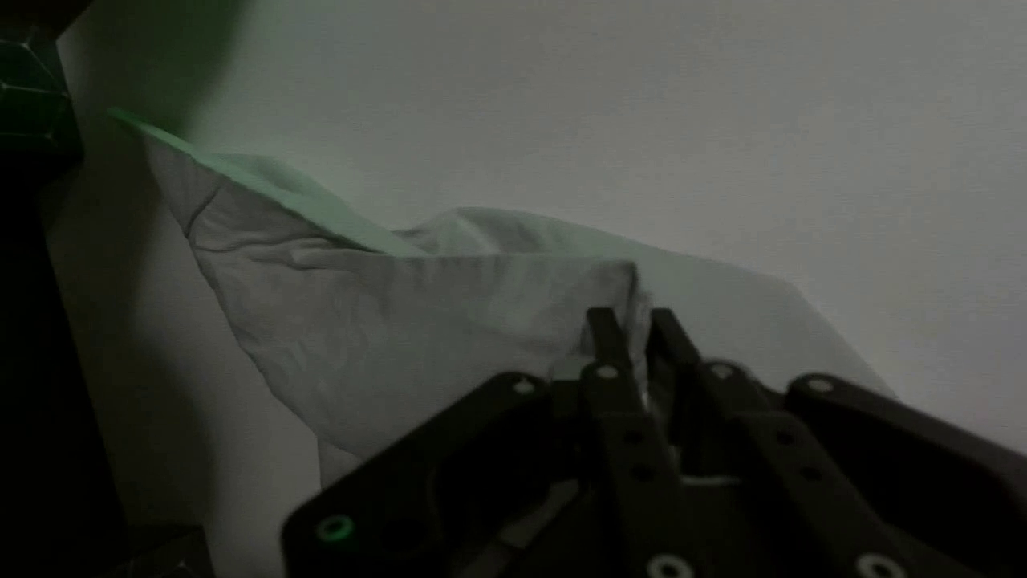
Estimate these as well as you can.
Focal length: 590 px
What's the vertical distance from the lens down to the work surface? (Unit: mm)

268 millimeters

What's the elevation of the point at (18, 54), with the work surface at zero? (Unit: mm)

30 millimeters

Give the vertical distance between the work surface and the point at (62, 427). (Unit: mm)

27 millimeters

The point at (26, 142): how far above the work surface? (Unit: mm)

40 millimeters

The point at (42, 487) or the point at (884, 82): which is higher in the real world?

the point at (42, 487)

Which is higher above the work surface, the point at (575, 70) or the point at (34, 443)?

the point at (34, 443)

